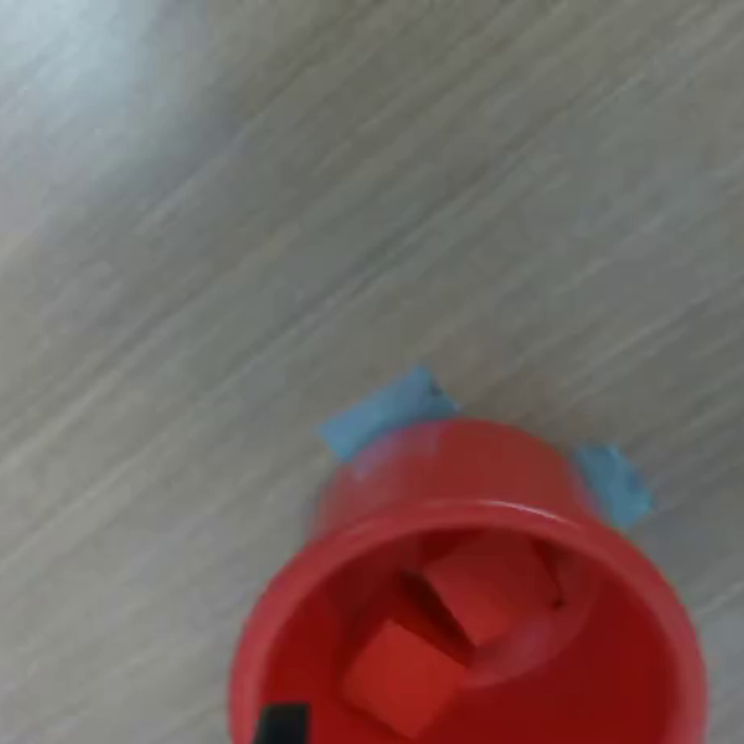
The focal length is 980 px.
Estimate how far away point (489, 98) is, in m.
0.232
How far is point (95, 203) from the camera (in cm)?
24.2
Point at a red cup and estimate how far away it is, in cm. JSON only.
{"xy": [596, 690], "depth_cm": 24.8}
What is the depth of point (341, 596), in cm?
26.0
